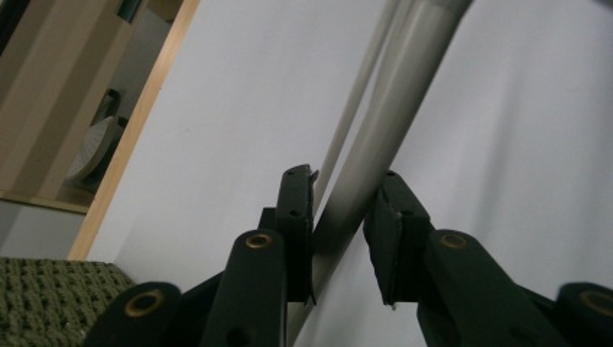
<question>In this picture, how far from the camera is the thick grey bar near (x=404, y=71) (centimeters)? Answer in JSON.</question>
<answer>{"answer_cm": 7.1}</answer>
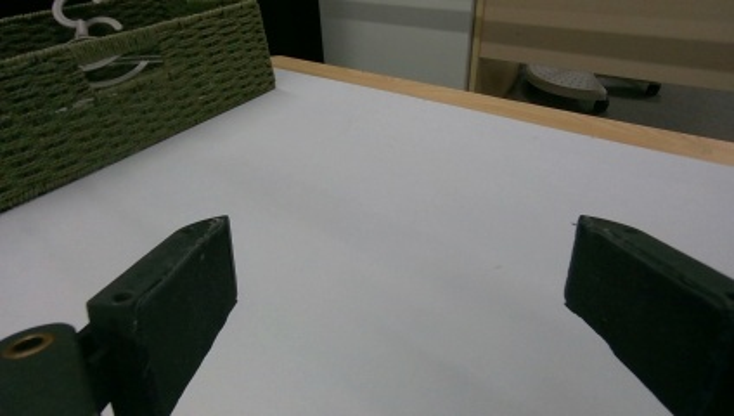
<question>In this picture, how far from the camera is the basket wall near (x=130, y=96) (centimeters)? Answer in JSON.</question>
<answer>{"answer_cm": 40.6}</answer>
